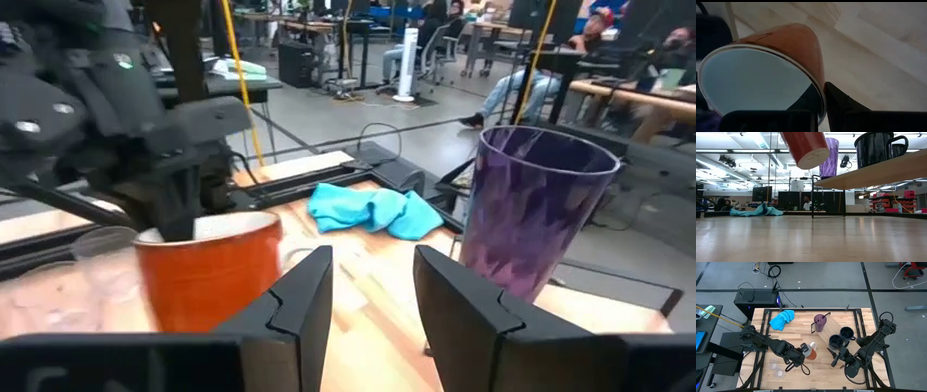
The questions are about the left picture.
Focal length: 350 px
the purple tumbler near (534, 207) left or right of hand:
Right.
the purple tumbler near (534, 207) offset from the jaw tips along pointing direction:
12 centimetres.
